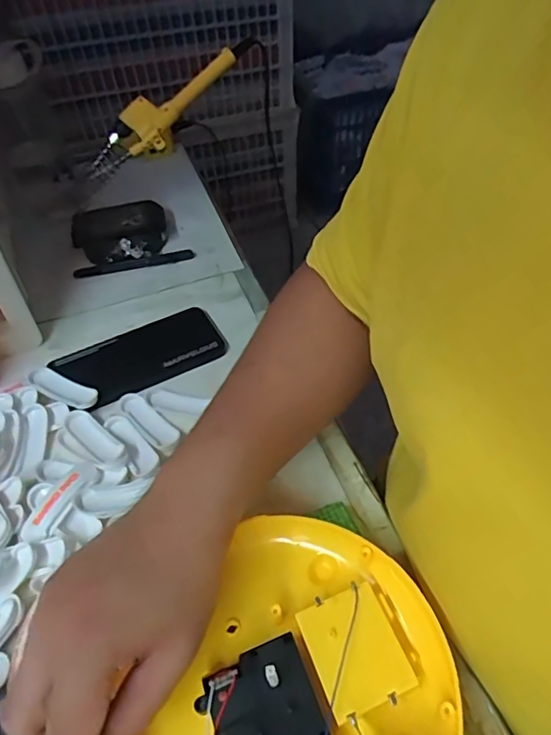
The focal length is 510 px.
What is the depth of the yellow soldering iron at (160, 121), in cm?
56.7
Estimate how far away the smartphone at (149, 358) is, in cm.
49.0
